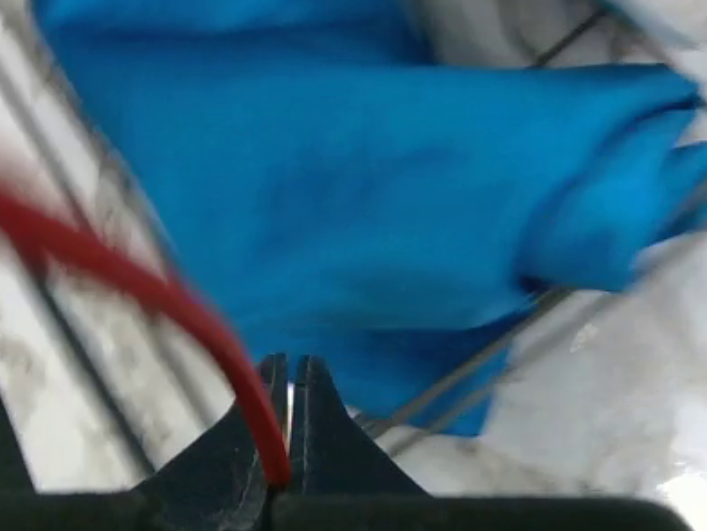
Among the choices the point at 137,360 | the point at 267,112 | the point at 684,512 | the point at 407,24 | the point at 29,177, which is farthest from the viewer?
the point at 29,177

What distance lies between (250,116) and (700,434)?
18.3 centimetres

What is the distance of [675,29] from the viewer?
0.15 m

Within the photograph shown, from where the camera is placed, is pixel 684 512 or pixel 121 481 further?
pixel 121 481

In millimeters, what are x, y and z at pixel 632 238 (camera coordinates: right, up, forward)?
(51, 5, 133)

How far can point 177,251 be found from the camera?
0.20 meters

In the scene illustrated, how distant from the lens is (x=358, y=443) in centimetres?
9.4

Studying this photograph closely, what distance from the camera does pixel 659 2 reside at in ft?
0.48

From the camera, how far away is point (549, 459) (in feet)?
0.82

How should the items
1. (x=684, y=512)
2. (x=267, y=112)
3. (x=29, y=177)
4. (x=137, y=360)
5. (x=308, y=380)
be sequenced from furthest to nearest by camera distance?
(x=29, y=177)
(x=137, y=360)
(x=684, y=512)
(x=267, y=112)
(x=308, y=380)

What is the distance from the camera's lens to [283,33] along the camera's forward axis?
0.588 ft

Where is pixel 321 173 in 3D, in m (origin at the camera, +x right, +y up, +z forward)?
(-0.007, 0.021, 0.159)

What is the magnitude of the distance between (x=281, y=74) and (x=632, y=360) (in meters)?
0.16

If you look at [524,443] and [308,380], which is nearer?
[308,380]

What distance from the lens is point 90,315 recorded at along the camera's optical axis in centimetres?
30.2

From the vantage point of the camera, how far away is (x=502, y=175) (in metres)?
0.14

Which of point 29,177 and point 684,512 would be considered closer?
point 684,512

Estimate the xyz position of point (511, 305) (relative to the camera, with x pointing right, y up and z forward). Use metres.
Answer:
(0.033, -0.008, 0.148)

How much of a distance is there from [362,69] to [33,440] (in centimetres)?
23.5

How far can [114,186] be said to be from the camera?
31.0cm

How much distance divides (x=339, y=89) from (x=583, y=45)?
5.46 inches

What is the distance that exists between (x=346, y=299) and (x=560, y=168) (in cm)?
5.8
